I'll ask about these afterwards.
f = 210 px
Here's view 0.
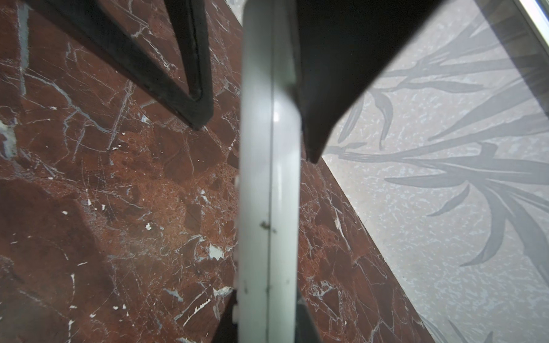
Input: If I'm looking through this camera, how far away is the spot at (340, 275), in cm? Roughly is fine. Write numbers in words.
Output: Thirty-nine centimetres
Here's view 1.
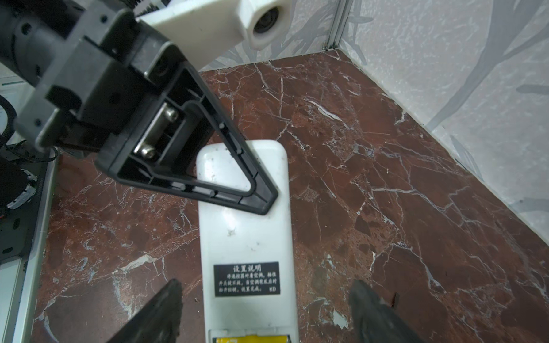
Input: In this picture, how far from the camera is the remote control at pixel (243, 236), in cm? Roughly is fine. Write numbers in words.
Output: Twelve centimetres
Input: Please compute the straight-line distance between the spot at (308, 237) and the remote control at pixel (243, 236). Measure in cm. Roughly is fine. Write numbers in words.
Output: Twenty-two centimetres
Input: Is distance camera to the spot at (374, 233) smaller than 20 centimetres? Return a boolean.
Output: False
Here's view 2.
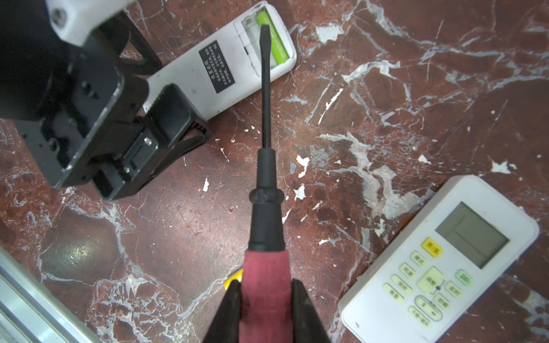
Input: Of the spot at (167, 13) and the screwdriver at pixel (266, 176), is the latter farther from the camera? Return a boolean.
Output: False
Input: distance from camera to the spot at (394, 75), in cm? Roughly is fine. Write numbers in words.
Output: Seventeen centimetres
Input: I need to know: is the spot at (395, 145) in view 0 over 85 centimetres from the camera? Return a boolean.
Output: False
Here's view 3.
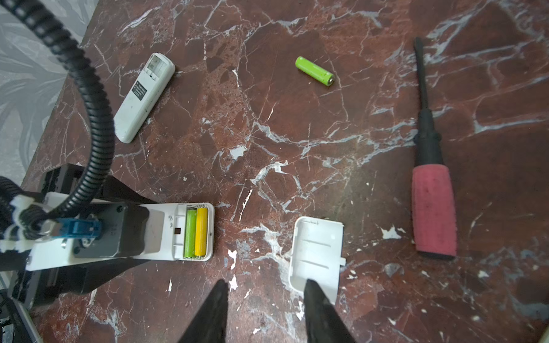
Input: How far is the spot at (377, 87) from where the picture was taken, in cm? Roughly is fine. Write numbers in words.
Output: Nineteen centimetres
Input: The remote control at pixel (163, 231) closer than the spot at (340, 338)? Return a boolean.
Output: False
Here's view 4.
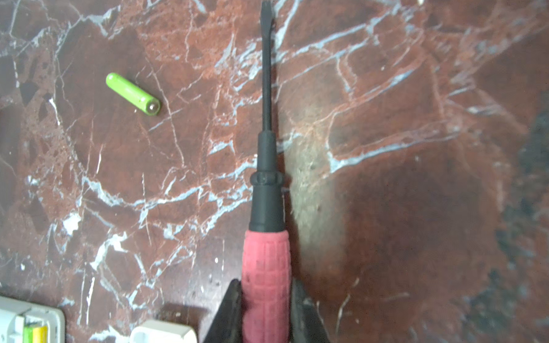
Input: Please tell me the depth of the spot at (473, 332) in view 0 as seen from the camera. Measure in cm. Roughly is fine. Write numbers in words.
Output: Fifty-two centimetres
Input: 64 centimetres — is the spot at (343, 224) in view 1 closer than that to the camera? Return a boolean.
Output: True
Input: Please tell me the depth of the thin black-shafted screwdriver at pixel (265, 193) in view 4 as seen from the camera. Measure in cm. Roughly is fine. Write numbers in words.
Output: Nine centimetres
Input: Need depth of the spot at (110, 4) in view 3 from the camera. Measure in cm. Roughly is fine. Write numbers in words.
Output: Forty-five centimetres
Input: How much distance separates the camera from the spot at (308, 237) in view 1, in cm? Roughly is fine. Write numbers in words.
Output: Thirty-two centimetres
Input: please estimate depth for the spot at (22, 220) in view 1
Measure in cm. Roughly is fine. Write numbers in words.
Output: Twenty-seven centimetres
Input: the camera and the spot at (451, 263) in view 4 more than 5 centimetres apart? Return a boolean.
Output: True
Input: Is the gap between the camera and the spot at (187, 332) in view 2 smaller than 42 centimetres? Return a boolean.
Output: True
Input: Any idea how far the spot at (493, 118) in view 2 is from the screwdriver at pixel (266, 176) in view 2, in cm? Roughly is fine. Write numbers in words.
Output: Eighteen centimetres
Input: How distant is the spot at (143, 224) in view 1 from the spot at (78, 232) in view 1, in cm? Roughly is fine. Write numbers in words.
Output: Nine centimetres
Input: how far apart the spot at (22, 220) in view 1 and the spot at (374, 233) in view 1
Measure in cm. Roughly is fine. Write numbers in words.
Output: Fifty-one centimetres
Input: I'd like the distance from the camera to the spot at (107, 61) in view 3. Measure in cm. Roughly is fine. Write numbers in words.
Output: Forty centimetres
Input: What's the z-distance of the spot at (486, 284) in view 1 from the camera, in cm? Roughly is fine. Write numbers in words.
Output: Thirty-one centimetres
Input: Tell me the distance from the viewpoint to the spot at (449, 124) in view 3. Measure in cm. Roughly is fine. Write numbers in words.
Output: Sixteen centimetres
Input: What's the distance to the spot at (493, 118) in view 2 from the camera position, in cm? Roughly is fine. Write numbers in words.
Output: Sixteen centimetres
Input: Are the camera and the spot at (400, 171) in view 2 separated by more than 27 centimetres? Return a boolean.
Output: False
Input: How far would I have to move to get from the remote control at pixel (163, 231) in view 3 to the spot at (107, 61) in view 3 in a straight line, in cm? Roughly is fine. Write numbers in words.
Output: Forty centimetres
